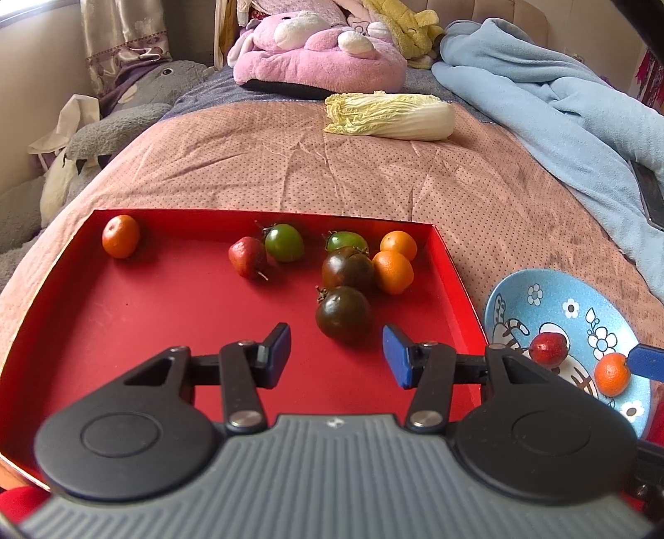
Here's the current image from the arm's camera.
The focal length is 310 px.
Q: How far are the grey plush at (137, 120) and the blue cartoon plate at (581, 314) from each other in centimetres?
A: ~100.3 cm
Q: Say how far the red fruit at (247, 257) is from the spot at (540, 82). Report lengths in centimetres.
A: ~83.5 cm
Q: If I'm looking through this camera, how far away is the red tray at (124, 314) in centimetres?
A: ~19.3 cm
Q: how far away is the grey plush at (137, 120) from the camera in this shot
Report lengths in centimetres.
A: ~66.1 cm
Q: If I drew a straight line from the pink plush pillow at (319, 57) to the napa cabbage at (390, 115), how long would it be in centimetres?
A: ~19.7 cm
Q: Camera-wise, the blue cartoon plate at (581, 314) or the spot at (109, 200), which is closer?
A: The blue cartoon plate at (581, 314)
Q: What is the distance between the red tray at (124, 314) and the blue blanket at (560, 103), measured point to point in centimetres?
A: ~81.2 cm
